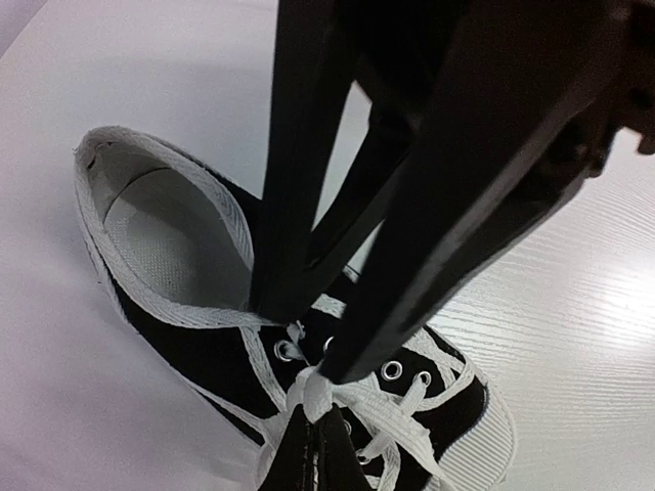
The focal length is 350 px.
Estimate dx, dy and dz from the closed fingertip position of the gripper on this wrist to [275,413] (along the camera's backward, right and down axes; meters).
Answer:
(-0.021, -0.015, 0.010)

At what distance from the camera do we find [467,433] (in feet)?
0.42

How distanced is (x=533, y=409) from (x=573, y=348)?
0.05m

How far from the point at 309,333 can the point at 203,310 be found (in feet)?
0.12

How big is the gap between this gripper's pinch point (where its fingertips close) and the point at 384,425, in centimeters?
3.8

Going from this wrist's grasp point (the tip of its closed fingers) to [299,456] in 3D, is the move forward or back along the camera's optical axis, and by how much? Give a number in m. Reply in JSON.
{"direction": "back", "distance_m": 0.027}

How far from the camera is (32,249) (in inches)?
6.60

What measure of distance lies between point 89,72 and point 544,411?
406 millimetres

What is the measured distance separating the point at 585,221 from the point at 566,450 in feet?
0.57

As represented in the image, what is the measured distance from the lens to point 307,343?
11.8 cm

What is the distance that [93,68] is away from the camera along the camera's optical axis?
0.686ft

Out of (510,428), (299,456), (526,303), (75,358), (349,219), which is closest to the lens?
(299,456)

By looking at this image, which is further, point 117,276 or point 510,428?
point 510,428

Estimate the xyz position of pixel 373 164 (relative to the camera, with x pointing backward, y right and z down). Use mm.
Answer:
(-93, 15, -21)

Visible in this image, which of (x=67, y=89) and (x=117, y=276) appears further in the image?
(x=67, y=89)

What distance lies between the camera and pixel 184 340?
0.12 meters

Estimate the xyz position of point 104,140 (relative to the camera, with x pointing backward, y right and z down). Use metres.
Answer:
(-0.102, -0.074, -0.034)

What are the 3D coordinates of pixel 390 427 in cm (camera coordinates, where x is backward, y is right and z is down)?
(-11.7, 2.8, 7.1)

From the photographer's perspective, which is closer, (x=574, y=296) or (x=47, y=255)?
(x=47, y=255)

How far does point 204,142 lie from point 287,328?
135 mm

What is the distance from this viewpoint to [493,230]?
65 millimetres

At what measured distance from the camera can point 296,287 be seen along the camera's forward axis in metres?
0.09

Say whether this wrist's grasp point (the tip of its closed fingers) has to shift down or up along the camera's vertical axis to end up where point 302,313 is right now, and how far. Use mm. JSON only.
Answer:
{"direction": "up", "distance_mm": 31}

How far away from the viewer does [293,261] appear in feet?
0.26

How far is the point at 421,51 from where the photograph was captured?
7.6 cm

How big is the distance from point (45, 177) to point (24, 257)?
55 millimetres

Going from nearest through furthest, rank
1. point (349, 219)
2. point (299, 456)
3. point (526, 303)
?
point (299, 456) < point (349, 219) < point (526, 303)
